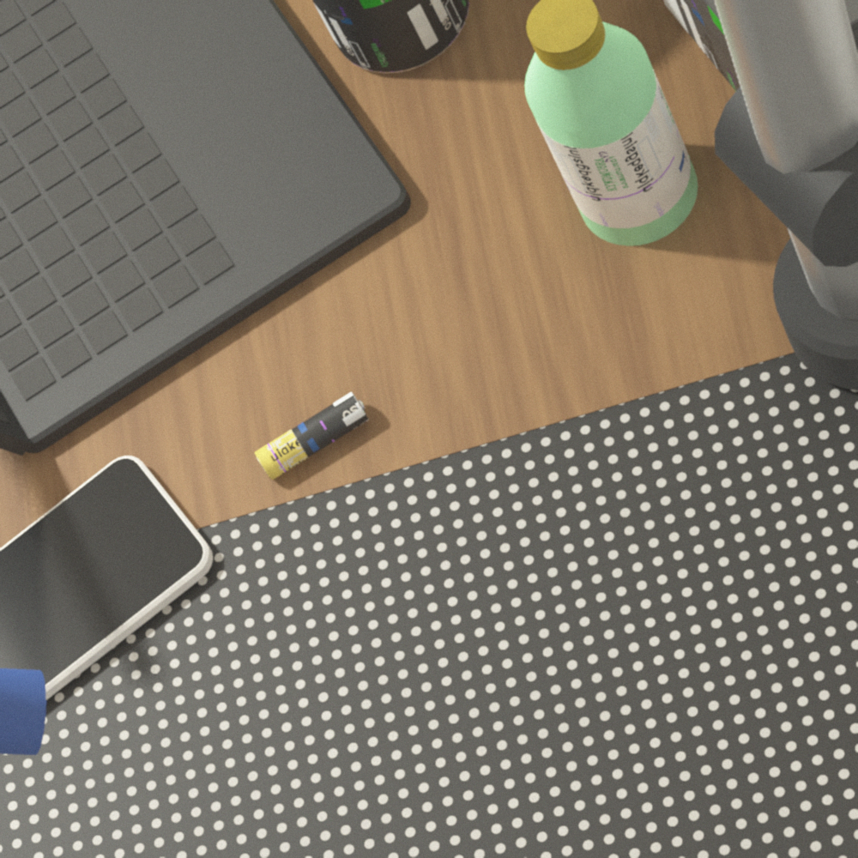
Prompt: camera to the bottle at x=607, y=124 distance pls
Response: I'd say 143 centimetres.

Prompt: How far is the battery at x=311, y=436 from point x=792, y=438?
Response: Roughly 21 centimetres in a straight line.

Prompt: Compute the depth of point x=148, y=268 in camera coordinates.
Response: Looks like 156 centimetres.

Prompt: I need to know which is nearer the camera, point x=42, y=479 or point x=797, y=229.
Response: Point x=797, y=229, I think.

